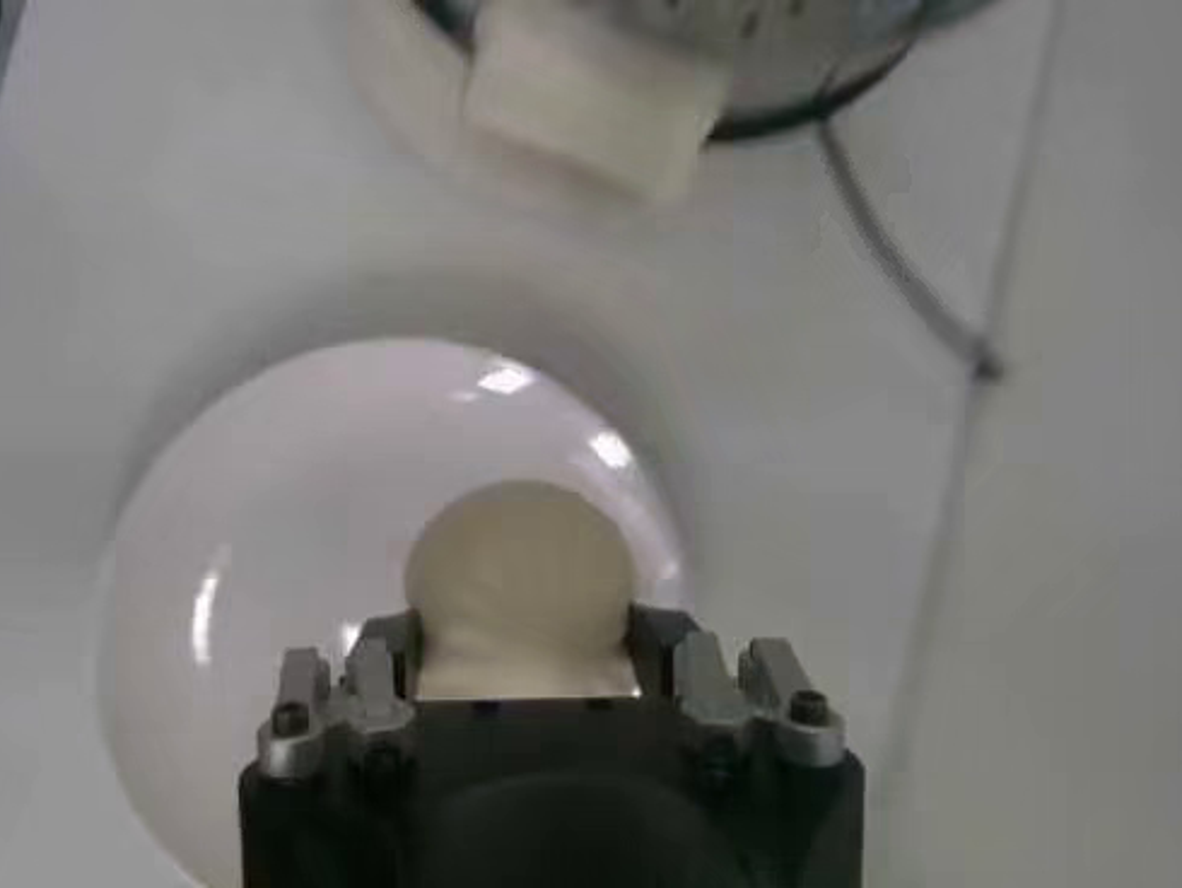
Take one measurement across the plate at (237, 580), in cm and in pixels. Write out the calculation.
Real span ≈ 29.6 cm
Edges: (104, 717), (597, 414)
Apparent span = √((597 − 104)² + (717 − 414)²) = 579 px
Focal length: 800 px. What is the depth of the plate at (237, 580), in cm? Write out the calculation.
Distance from the camera = focal length × real span ÷ apparent span = 800 × 29.6 ÷ 579 = 40.9 cm
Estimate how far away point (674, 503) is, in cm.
48.2
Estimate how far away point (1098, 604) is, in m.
0.42
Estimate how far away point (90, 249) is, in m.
0.41
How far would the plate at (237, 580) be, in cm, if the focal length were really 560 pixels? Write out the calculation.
Distance from the camera = focal length × real span ÷ apparent span = 560 × 29.6 ÷ 579 = 28.6 cm
